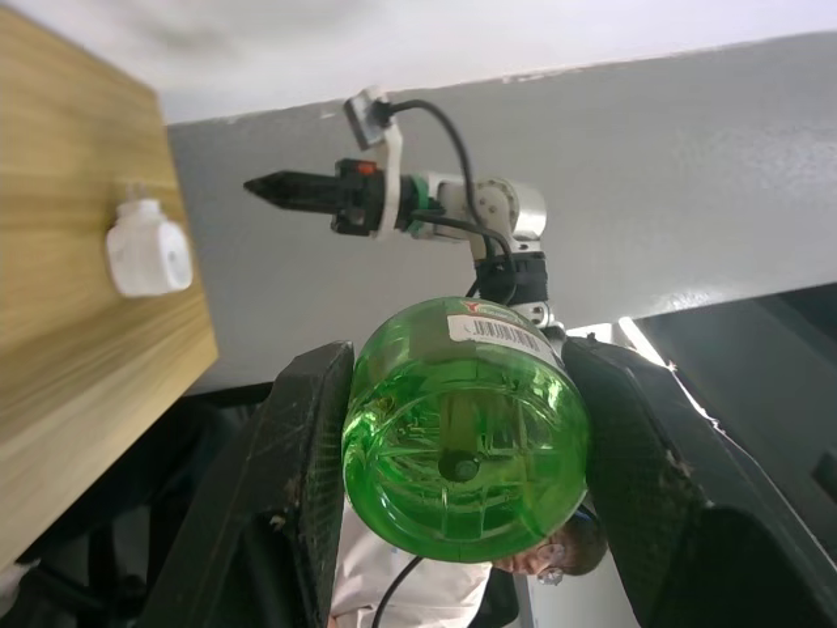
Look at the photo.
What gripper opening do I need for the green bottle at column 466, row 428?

About 3.9 cm

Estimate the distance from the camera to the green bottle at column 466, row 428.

About 8.2 cm

